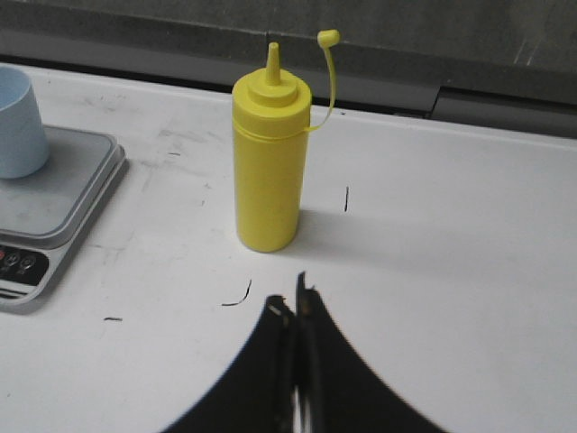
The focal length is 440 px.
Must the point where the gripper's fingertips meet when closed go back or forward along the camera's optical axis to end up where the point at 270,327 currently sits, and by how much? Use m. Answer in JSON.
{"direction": "back", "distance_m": 0.024}

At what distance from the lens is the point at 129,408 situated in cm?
33.3

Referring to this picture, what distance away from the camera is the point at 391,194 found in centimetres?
50.3

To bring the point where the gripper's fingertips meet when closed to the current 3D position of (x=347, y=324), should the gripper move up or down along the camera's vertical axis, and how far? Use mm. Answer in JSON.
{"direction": "down", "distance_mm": 72}

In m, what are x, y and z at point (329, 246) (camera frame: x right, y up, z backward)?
(0.044, -0.041, -0.448)

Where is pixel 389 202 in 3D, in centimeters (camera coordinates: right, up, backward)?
(11.6, 0.4, -49.4)

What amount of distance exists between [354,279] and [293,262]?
0.06 m

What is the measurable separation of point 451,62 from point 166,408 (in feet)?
1.53

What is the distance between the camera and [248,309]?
395mm

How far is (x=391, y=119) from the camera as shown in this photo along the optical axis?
0.59 metres

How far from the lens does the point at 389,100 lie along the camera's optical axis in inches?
23.37

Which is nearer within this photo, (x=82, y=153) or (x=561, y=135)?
(x=82, y=153)

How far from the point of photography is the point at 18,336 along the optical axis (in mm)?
365

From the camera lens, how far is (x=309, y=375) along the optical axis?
0.08m

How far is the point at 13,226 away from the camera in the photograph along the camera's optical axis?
1.293 ft

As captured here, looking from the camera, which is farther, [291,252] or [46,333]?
[291,252]

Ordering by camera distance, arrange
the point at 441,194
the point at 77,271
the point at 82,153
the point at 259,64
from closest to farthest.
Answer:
the point at 77,271, the point at 82,153, the point at 441,194, the point at 259,64

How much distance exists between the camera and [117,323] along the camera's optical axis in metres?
0.38

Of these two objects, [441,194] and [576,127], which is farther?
[576,127]

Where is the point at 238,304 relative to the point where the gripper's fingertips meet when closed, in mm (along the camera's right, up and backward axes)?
(-45, -56, -282)

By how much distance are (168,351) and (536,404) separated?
0.29 metres

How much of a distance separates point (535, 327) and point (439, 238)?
4.58 inches

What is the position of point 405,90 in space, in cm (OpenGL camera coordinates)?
(15.5, 14.9, -57.7)

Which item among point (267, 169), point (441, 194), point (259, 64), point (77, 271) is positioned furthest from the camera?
point (259, 64)

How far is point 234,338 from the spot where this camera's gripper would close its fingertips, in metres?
0.28

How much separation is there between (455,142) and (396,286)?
0.24 meters

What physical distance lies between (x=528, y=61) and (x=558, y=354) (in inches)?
13.09
